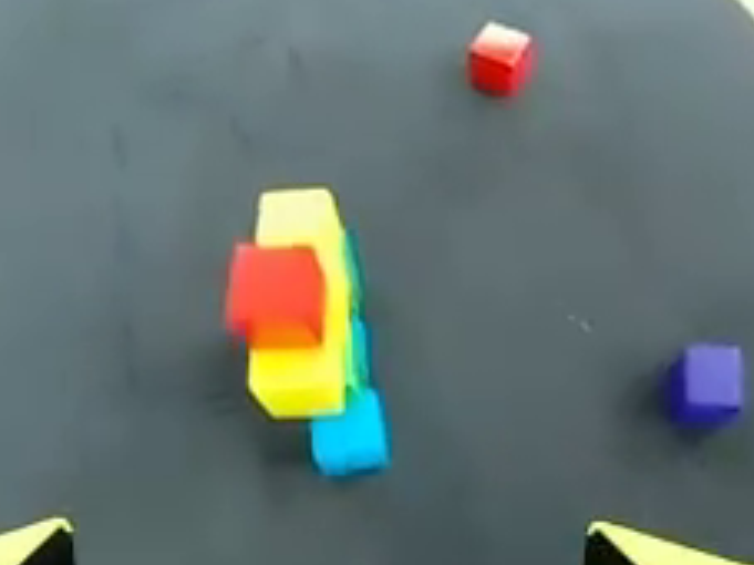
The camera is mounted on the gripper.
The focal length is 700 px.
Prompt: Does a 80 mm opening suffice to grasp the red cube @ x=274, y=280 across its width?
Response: Yes.

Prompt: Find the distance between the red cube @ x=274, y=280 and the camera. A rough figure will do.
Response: Around 251 mm.

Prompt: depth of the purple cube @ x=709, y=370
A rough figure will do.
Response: Around 289 mm.

